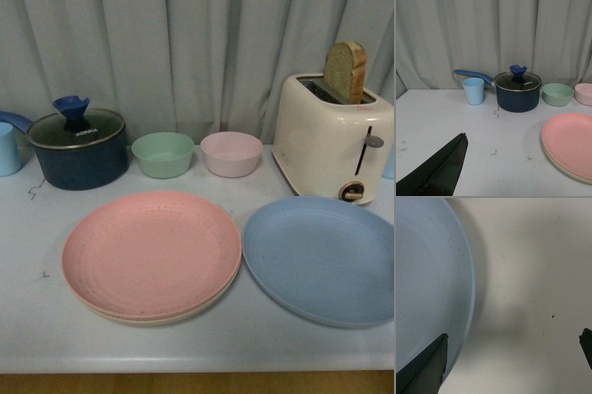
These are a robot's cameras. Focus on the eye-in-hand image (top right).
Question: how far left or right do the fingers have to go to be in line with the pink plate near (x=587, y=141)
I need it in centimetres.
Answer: 18.5 cm right

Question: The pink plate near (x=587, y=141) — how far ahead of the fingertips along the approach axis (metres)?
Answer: around 0.248 m

